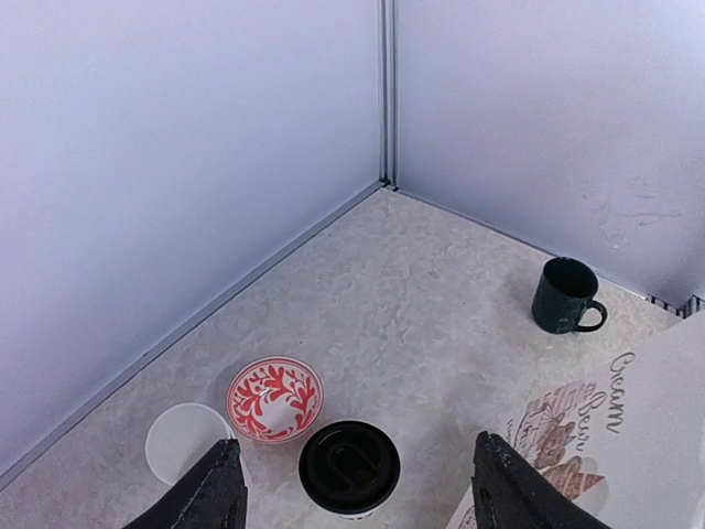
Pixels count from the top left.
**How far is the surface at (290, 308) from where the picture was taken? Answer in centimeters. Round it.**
60

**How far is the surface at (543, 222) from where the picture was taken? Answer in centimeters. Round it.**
73

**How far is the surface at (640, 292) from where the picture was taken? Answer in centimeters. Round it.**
64

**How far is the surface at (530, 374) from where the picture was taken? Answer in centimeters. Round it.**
49

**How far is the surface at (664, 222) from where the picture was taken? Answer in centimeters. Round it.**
55

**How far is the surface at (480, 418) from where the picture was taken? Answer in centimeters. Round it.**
45

